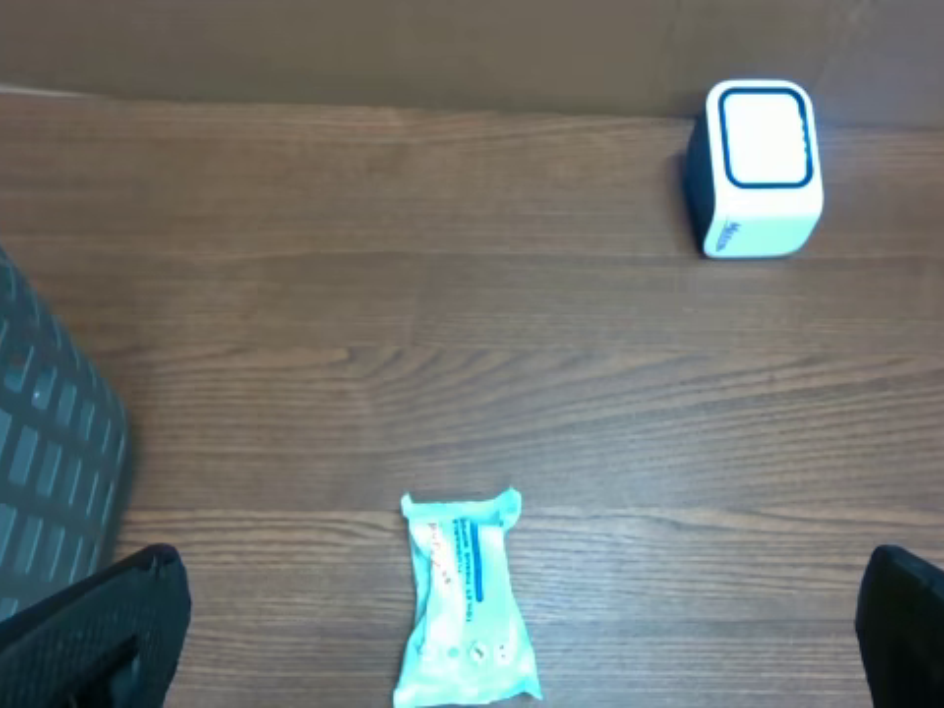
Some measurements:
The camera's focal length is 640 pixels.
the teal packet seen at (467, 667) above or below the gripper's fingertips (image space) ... below
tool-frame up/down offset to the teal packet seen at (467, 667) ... 25.0 centimeters down
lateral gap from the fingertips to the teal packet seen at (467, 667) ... 2.6 centimeters to the left
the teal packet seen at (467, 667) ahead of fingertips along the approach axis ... 17.9 centimeters
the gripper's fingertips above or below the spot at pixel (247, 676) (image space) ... above
